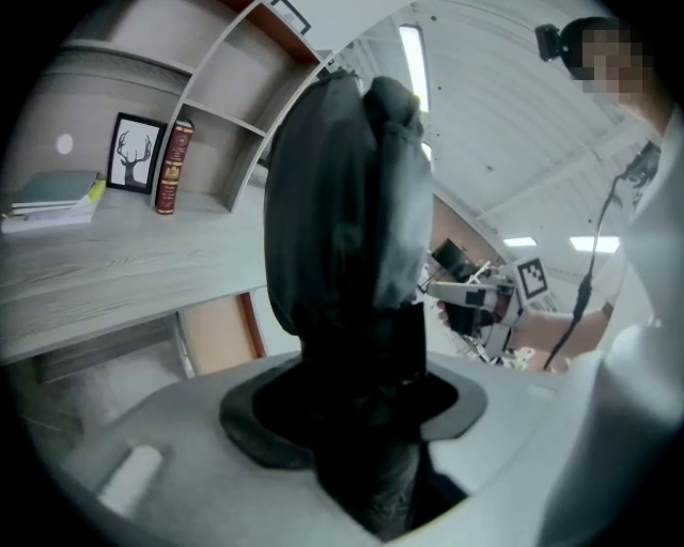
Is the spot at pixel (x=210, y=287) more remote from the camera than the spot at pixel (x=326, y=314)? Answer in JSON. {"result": true}
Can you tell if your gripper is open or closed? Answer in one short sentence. No, it isn't clear from this view whether the gripper is open or closed.
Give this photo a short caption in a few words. Black fabric-like object beside grey shelves
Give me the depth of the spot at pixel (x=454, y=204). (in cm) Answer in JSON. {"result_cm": 415.5}
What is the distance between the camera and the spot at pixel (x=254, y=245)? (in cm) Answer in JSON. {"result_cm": 45.1}
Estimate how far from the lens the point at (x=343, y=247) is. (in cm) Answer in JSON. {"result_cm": 7.0}
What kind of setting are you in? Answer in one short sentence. You are in an indoor space with grey wooden shelving and a white ceiling with bright strip lights.
